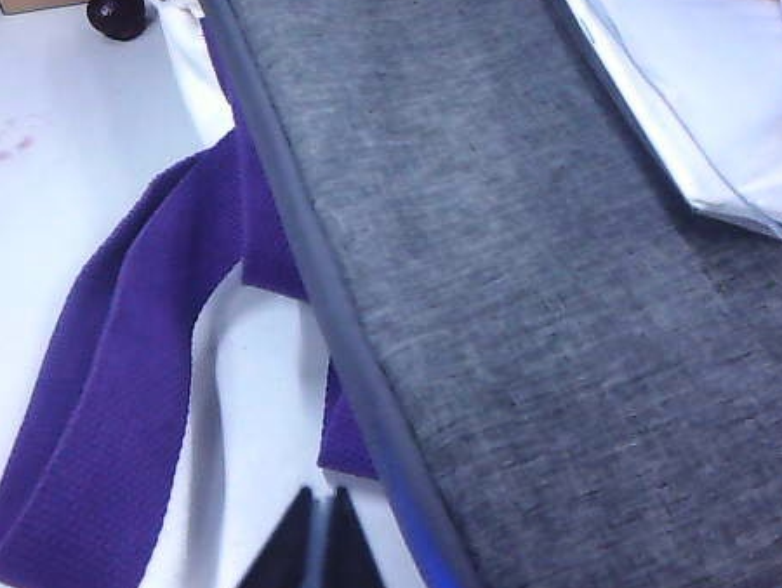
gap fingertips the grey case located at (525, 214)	100 millimeters
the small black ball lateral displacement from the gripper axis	left 143 millimeters
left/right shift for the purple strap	left 65 millimeters
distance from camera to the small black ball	413 millimeters
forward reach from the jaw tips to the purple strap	84 millimeters
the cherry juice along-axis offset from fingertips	254 millimeters
